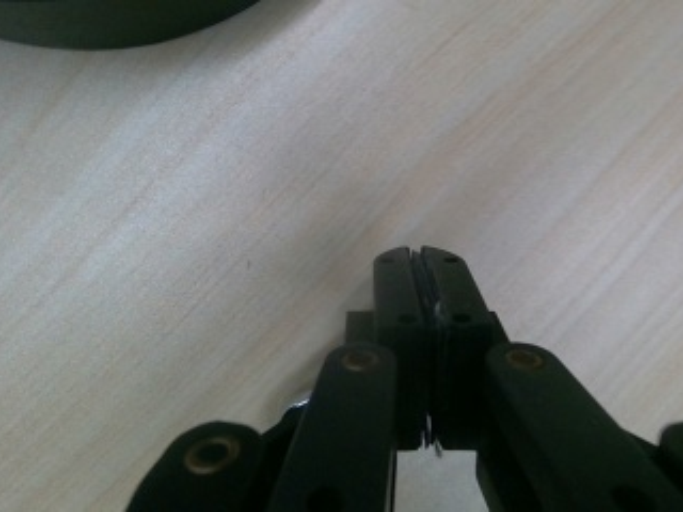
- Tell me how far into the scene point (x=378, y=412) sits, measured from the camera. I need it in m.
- It's about 0.06m away.
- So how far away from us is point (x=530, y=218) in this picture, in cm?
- Around 13cm.
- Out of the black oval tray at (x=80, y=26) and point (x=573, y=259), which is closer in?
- The black oval tray at (x=80, y=26) is the nearer one.
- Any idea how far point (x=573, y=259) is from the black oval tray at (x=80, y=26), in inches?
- Around 5in, point to point.
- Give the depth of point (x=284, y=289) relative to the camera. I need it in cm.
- 12cm from the camera.
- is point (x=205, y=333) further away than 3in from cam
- Yes
